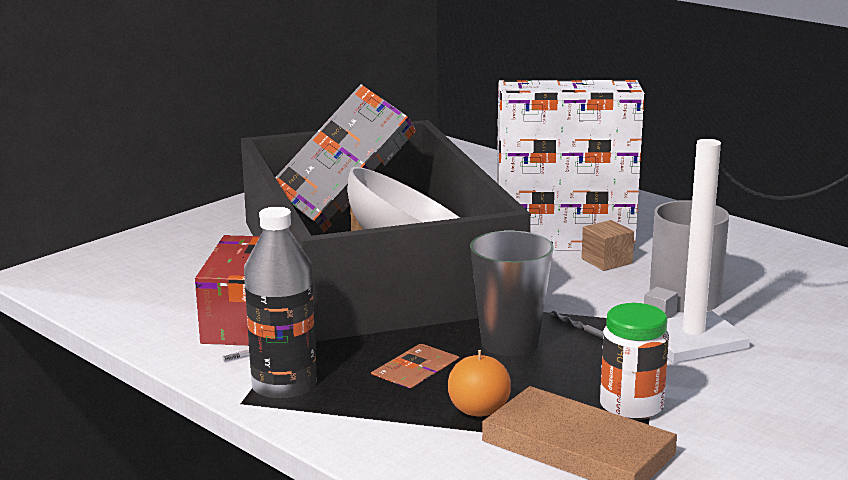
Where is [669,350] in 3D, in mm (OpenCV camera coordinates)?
(260, 117, 1357)

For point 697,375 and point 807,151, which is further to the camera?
point 807,151

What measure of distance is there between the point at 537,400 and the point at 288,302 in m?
0.26

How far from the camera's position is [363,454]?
119.4cm

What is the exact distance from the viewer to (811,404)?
1.27 metres

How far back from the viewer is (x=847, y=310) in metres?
1.47

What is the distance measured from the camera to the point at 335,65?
1.92m

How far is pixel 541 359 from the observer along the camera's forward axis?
1.37m

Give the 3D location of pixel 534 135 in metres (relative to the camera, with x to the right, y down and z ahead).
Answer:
(0.137, -0.129, 1.587)

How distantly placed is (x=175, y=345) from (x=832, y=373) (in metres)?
0.70

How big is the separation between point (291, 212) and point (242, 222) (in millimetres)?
319

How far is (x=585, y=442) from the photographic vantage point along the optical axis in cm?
116.6

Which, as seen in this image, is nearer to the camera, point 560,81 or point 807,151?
point 560,81

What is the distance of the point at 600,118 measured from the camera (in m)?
1.58

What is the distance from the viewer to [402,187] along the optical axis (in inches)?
63.73

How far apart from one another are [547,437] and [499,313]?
0.21 metres
